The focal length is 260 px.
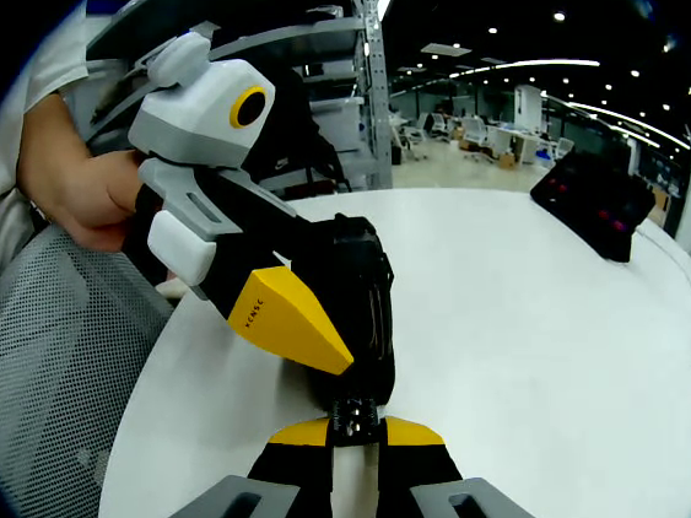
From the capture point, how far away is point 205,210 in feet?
0.340

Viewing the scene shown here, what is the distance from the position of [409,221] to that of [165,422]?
0.327m

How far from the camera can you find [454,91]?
4249mm

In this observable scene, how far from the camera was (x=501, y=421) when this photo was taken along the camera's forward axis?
10.5 centimetres

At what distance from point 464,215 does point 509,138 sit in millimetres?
4263

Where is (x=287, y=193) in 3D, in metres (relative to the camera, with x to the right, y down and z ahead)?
(-0.205, -0.236, 0.889)

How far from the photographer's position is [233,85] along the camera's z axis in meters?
0.097

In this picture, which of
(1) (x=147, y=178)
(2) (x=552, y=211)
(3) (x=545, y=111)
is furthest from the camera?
(3) (x=545, y=111)

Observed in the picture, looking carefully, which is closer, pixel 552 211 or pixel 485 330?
pixel 485 330

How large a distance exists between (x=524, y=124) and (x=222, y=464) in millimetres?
5698

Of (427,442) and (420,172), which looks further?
(420,172)

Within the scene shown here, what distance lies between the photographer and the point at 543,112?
331.8cm

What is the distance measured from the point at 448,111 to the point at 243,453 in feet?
19.032

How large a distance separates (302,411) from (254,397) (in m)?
0.034

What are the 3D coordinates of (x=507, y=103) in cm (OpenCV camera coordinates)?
(325.0, -336.8, 390.4)

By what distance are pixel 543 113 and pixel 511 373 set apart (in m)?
5.701

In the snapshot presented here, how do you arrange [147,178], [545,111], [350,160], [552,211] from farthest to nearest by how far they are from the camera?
[545,111], [350,160], [552,211], [147,178]

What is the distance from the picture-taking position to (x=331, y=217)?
0.357m

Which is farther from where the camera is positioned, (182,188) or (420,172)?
(420,172)

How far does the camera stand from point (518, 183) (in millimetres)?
2521

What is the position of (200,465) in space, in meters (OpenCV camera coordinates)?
(-0.087, 0.115, 0.096)

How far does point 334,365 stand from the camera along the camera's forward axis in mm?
95

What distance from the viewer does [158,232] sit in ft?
0.274
